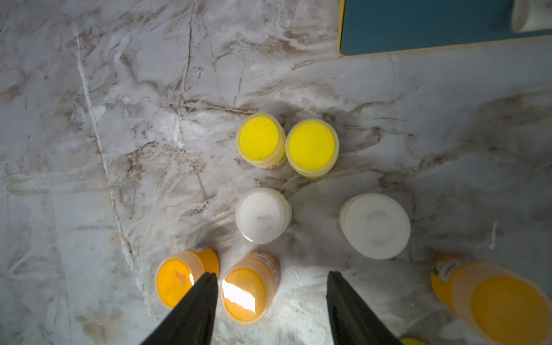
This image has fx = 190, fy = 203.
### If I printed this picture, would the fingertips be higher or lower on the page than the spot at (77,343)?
The fingertips are higher in the picture.

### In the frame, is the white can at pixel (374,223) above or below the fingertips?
In the frame, the white can at pixel (374,223) is above the fingertips.

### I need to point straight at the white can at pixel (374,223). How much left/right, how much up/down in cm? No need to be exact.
I'd say 6 cm right and 2 cm up.

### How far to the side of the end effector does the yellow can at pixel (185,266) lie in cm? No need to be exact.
Just about 6 cm left.

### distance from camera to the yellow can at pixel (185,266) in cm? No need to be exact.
Close to 13 cm.

